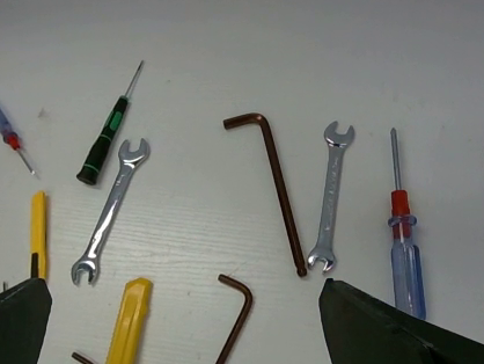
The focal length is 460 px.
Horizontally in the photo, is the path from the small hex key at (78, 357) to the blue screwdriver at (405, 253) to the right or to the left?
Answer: right
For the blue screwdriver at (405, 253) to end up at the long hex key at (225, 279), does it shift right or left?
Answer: left
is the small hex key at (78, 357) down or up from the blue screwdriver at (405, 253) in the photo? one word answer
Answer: down
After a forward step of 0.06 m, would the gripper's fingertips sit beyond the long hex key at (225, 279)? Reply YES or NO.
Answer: NO
